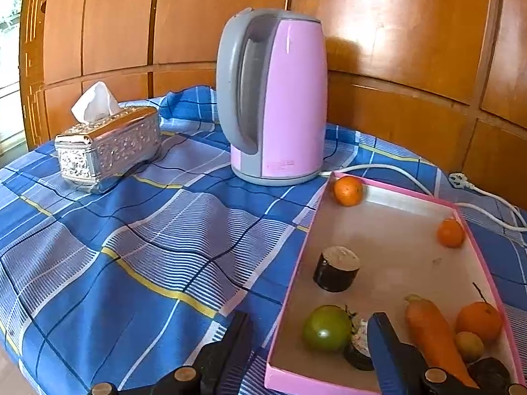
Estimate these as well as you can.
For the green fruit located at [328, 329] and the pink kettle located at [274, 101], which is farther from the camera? The pink kettle.
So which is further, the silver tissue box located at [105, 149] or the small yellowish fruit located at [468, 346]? The silver tissue box.
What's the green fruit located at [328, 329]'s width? 32 mm.
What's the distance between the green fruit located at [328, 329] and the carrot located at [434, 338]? 82 mm.
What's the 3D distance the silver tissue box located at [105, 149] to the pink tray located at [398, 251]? 427 mm.
